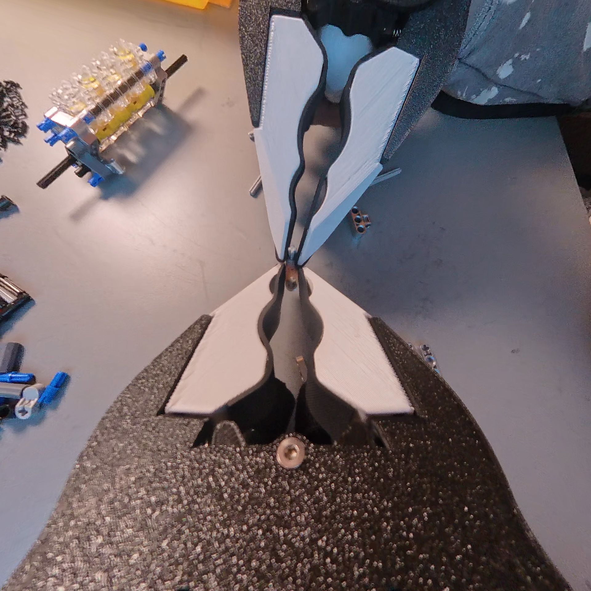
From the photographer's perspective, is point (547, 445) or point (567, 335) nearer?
point (547, 445)

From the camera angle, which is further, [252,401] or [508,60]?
[508,60]

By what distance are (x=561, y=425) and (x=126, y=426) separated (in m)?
0.235

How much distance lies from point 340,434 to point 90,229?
0.648ft

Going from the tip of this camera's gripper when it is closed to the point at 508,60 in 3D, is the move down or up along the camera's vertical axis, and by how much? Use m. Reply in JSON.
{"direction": "up", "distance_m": 0.173}

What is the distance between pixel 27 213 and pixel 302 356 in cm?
20.6

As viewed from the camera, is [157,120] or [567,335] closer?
[567,335]

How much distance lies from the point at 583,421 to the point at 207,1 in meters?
0.464

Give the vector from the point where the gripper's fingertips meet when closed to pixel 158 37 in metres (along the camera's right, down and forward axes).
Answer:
(-0.127, -0.226, 0.078)

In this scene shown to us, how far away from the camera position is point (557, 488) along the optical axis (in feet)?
0.474

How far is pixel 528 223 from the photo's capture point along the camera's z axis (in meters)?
0.204

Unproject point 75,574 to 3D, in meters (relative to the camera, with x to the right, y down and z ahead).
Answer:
(-0.033, 0.042, 0.038)

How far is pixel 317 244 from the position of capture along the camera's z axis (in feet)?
0.460

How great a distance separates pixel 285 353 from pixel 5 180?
22.6cm

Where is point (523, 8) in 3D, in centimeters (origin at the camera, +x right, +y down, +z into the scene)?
(16.0, -20.1, 17.4)

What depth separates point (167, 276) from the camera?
0.532 feet

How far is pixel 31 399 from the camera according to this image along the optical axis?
0.129m

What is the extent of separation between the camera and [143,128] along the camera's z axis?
0.197 m

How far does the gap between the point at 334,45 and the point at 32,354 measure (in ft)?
0.752

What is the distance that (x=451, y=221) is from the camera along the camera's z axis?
0.198m

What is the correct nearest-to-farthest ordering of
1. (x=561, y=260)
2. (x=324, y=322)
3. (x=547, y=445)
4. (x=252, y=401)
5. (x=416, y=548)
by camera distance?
1. (x=416, y=548)
2. (x=252, y=401)
3. (x=324, y=322)
4. (x=547, y=445)
5. (x=561, y=260)

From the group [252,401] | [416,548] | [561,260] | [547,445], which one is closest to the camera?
[416,548]

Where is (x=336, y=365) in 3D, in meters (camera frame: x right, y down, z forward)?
(0.013, 0.022, 0.077)

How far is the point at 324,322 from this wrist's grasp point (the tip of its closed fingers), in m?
0.064

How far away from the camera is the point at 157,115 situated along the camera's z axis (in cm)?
20.2

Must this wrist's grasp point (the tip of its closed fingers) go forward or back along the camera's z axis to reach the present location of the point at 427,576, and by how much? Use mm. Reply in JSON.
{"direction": "back", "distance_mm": 115}

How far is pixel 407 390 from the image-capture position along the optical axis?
0.228 feet
